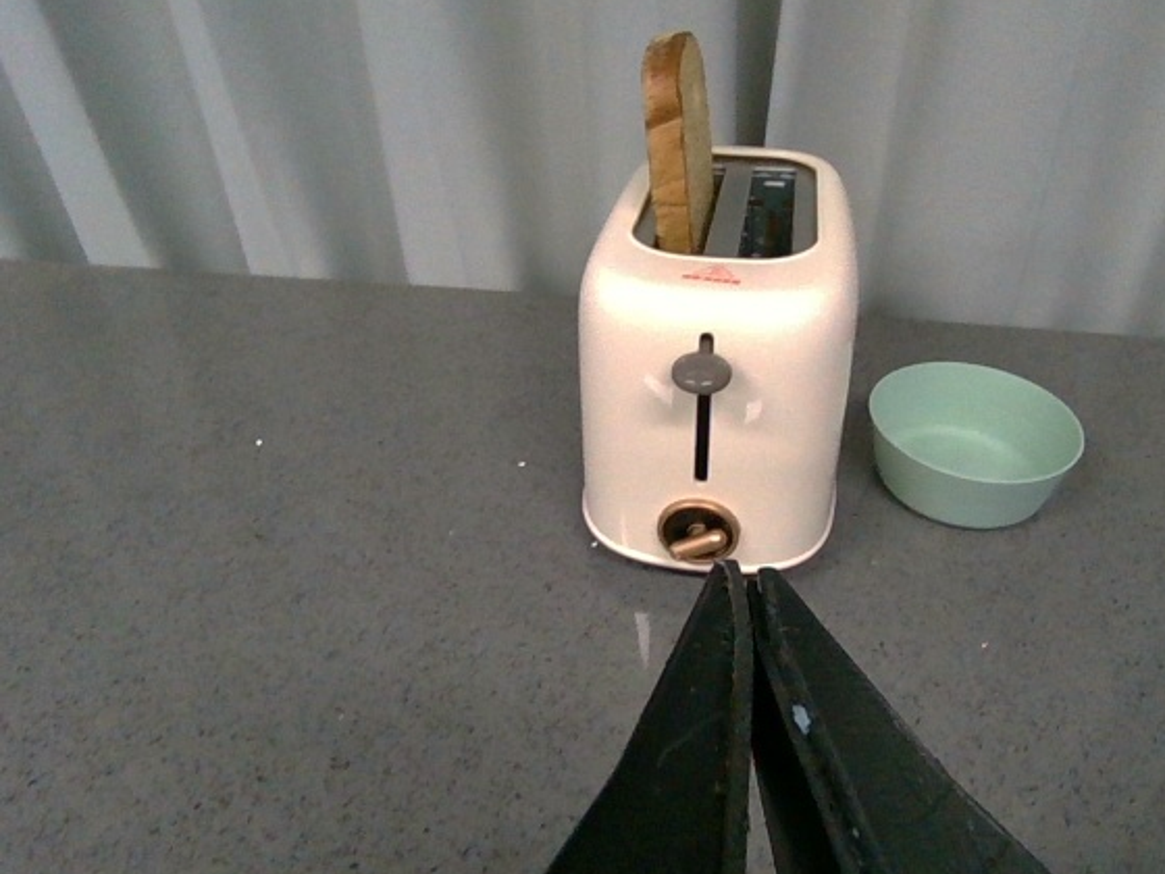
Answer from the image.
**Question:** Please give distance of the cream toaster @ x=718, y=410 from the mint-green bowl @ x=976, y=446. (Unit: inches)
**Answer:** 10 in

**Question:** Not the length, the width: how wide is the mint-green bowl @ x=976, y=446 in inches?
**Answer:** 4 in

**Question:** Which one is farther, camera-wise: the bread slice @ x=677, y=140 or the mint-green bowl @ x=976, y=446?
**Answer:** the mint-green bowl

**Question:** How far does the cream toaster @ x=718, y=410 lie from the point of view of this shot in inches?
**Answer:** 14 in

